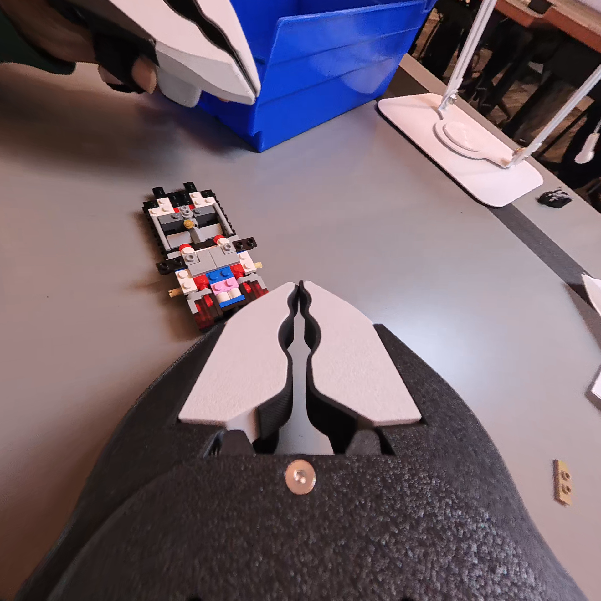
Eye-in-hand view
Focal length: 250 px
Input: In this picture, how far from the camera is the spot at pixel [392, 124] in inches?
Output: 13.7
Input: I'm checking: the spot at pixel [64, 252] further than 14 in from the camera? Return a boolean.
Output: false
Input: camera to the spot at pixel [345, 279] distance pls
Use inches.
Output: 8.2
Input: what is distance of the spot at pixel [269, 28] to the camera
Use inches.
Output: 14.7
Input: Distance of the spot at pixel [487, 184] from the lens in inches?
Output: 12.7
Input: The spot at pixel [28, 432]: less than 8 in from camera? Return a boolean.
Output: true
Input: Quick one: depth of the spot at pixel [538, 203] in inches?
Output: 13.2
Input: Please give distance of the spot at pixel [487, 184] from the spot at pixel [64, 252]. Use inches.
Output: 17.4
